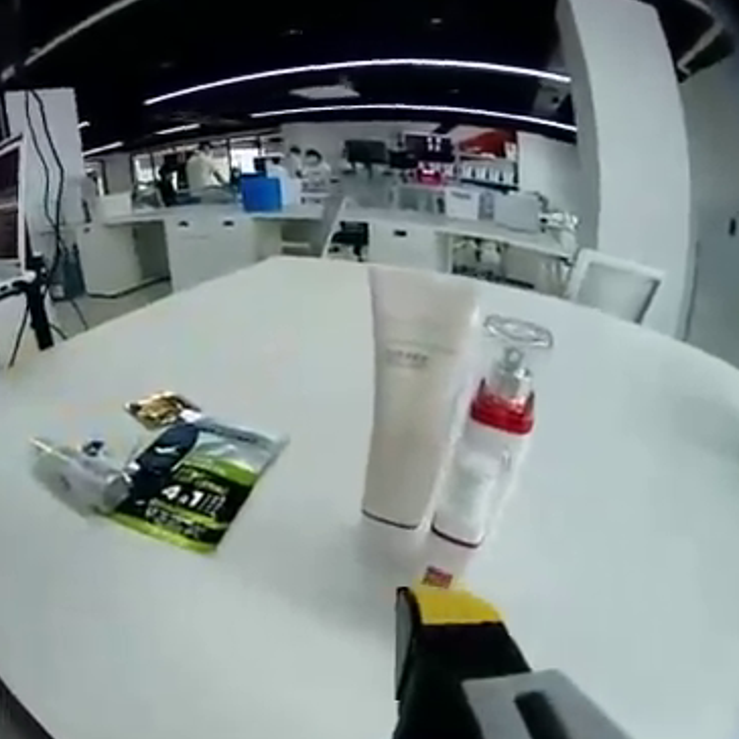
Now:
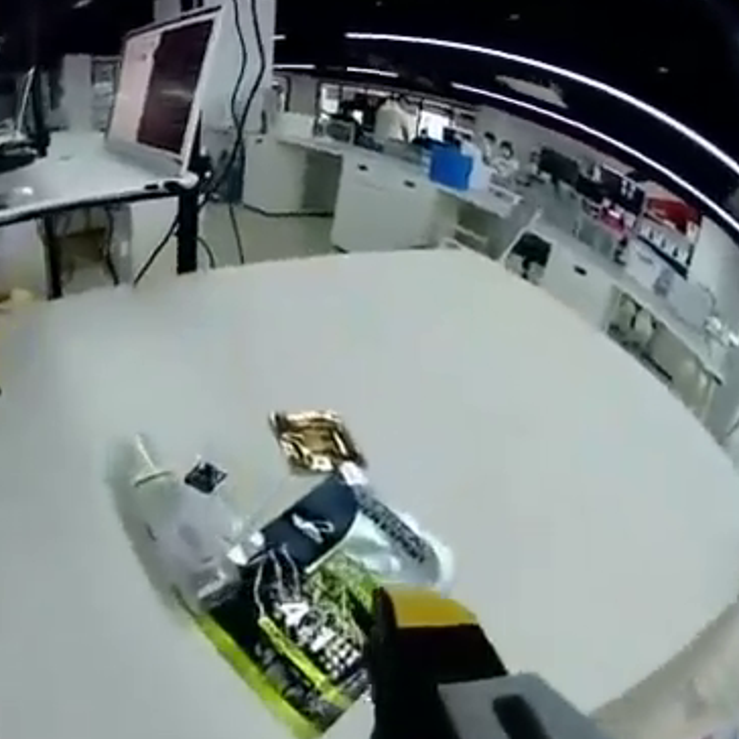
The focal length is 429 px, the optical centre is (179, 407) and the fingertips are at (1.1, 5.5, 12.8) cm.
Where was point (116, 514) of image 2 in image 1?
[38, 484]
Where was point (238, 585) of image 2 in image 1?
[127, 485]
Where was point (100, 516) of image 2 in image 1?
[25, 487]
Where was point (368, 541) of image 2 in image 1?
[211, 443]
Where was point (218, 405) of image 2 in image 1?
[89, 412]
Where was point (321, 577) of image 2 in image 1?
[184, 469]
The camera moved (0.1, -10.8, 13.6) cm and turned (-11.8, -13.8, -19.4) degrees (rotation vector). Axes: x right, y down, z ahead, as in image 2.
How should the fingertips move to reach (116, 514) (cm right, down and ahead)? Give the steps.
In image 1: (38, 484)
Lens distortion: small
Corrected for the turn = (38, 484) rotated by (11.8, 13.8, 19.4) degrees = (143, 363)
Parallax in y = 363 - 514 = -151 px
Pixels from centre = 363 - 407 = -44 px
Depth = (focal length · move down - pixels from centre · move ahead) / parallax = (429 · (-10.8) - (-44) · 13.6) / (-151) = (-4633.2 - (-598.4)) / (-151) = -4034.8 / (-151) = 26.7 cm
Right of the camera ≈ -4.0 cm
Down from the camera ≈ 6.9 cm
Offset = (right, down, depth) - fingertips = (-4.0, 6.9, 26.7) - (1.1, 5.5, 12.8) = (-5.1, 1.4, 13.9) cm
Would closing now pinch that exact spot? no
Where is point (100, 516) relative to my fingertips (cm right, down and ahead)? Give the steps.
In image 1: (25, 487)
Lens distortion: small
Corrected for the turn = (25, 487) rotated by (11.8, 13.8, 19.4) degrees = (131, 362)
Parallax in y = 362 - 516 = -154 px
Pixels from centre = 362 - 407 = -45 px
Depth = (focal length · move down - pixels from centre · move ahead) / parallax = (429 · (-10.8) - (-45) · 13.6) / (-154) = (-4633.2 - (-612)) / (-154) = -4021.2 / (-154) = 26.1 cm
Right of the camera ≈ -5.0 cm
Down from the camera ≈ 6.9 cm
Offset = (right, down, depth) - fingertips = (-5.0, 6.9, 26.1) - (1.1, 5.5, 12.8) = (-6.1, 1.4, 13.3) cm
Would closing now pinch that exact spot? no
